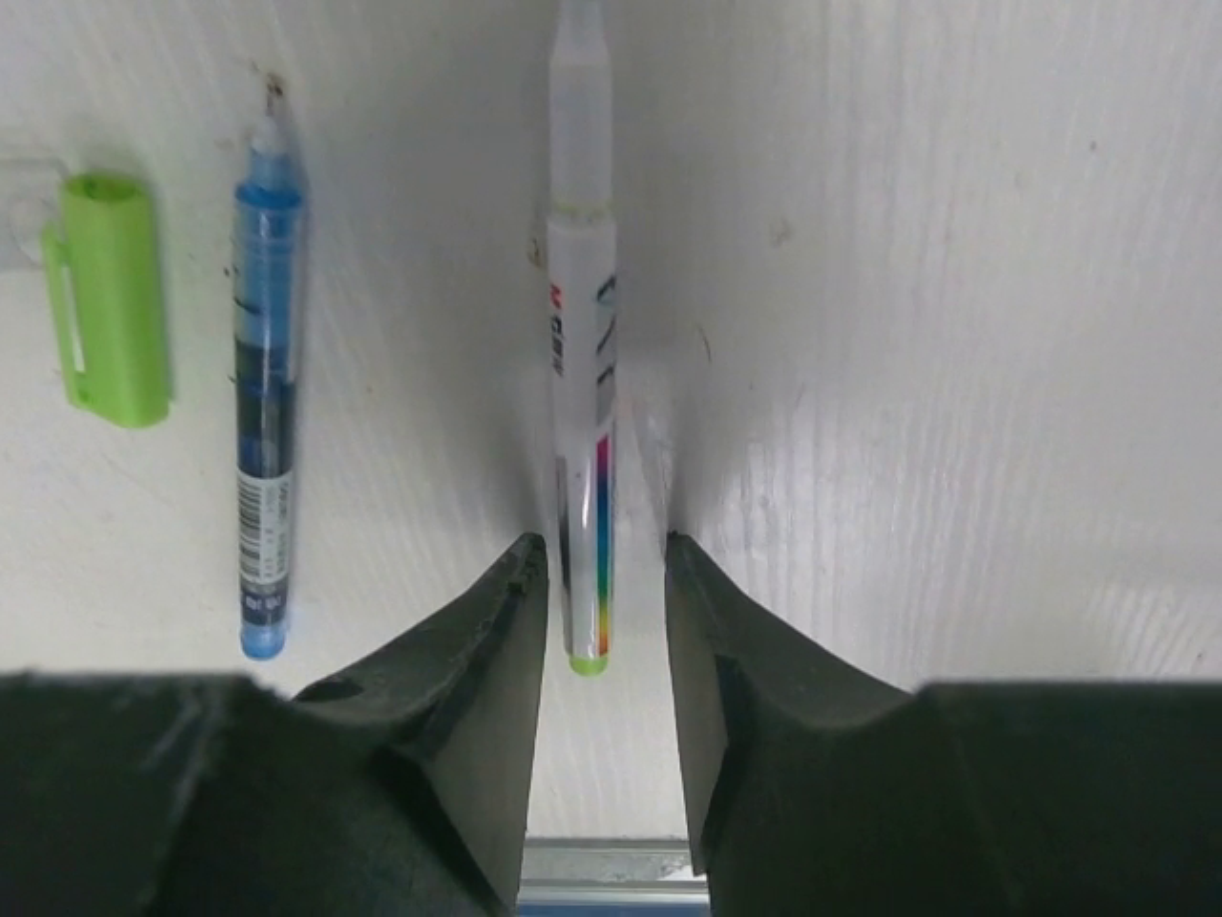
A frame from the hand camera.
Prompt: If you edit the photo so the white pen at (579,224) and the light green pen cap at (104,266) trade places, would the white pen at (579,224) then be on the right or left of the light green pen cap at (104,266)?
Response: Left

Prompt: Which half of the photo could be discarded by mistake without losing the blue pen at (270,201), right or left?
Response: Right

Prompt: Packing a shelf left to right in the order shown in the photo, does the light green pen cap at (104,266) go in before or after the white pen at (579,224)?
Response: Before

